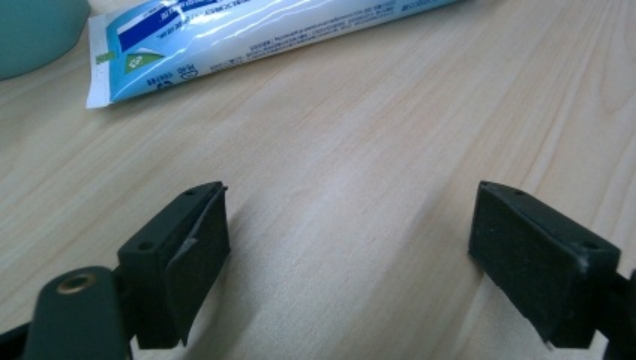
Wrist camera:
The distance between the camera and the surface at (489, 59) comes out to 6 inches.
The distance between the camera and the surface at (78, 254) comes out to 4 inches.
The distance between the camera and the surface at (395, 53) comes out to 6 inches.
